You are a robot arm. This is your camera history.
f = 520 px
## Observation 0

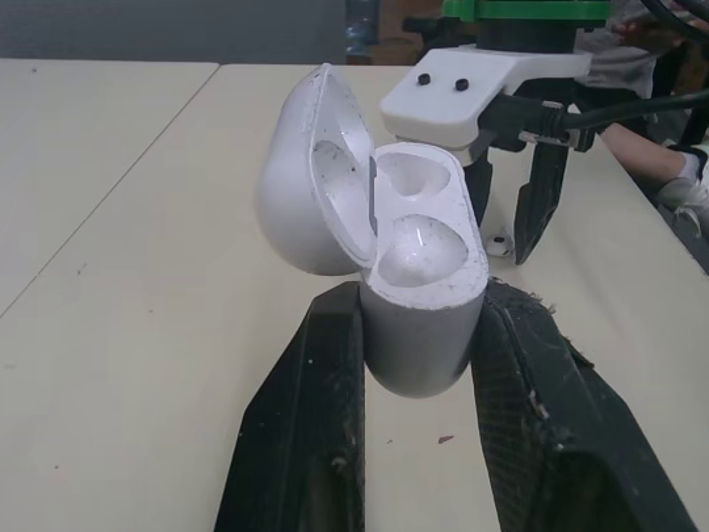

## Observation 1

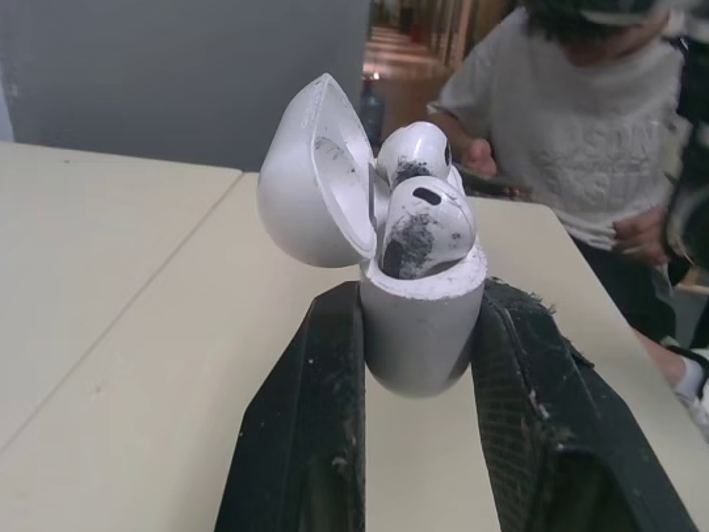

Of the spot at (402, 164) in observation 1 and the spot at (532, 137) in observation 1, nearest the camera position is the spot at (402, 164) in observation 1.
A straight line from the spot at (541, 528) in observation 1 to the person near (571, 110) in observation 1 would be 97 cm long.
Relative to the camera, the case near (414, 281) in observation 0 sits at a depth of 8 cm.
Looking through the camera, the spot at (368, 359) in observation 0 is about 9 cm away.
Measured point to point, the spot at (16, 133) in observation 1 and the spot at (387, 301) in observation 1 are 97 cm apart.
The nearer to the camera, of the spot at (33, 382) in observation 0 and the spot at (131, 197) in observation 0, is the spot at (33, 382) in observation 0.
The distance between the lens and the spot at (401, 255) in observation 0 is 8 cm.
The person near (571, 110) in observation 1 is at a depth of 90 cm.
